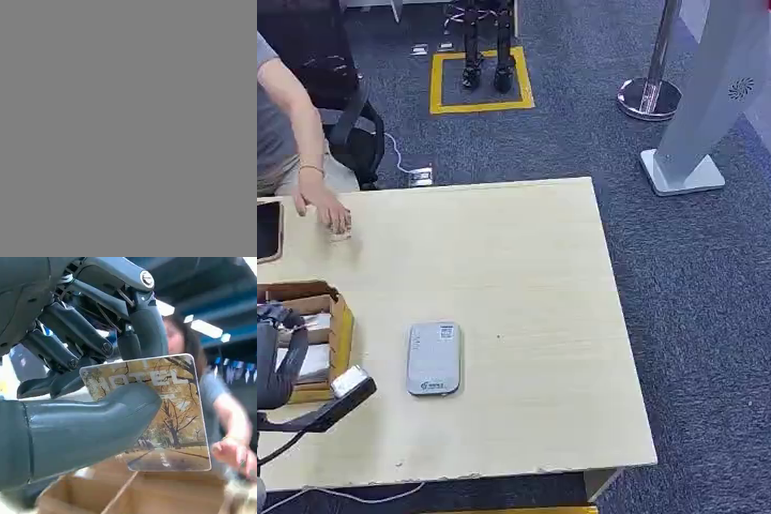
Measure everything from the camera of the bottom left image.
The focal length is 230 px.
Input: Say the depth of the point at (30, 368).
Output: About 73.4 cm.
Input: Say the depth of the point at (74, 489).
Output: About 31.0 cm.
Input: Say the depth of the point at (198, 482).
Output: About 20.4 cm.
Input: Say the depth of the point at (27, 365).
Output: About 74.8 cm.
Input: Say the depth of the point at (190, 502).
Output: About 19.7 cm.
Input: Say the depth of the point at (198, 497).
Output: About 19.3 cm.
